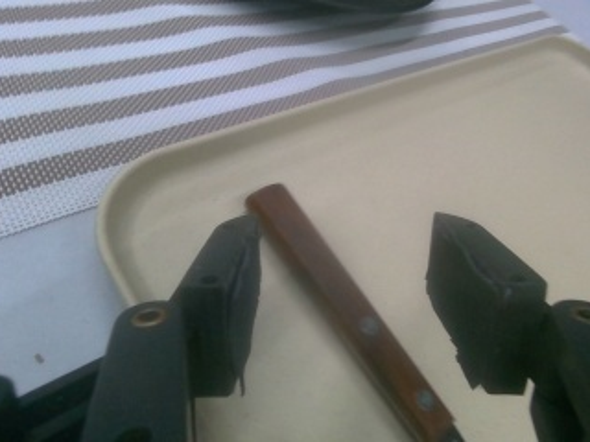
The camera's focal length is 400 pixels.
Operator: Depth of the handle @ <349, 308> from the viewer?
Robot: Approx. 132 millimeters.
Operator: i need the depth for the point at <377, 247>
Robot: Approx. 159 millimeters.
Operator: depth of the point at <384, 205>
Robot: Approx. 173 millimeters.
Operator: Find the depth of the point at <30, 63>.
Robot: Approx. 168 millimeters.
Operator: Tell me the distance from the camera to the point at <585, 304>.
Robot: Approx. 68 millimeters.
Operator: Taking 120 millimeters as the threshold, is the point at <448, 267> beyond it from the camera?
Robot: No.
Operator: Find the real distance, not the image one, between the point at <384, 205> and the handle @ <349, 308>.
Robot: Approx. 58 millimeters.
